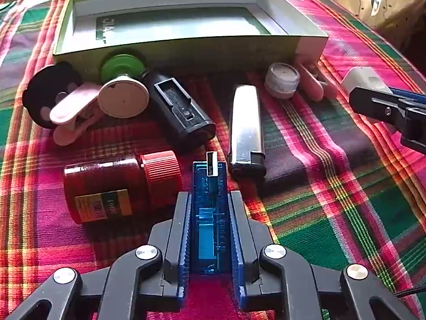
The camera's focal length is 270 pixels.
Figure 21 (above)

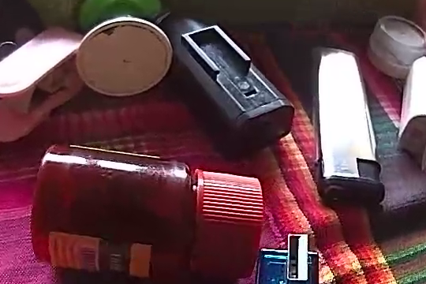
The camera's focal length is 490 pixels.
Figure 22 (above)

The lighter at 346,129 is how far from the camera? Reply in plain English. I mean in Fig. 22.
About 172 millimetres from the camera.
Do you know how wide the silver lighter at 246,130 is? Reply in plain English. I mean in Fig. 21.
About 20 millimetres across.
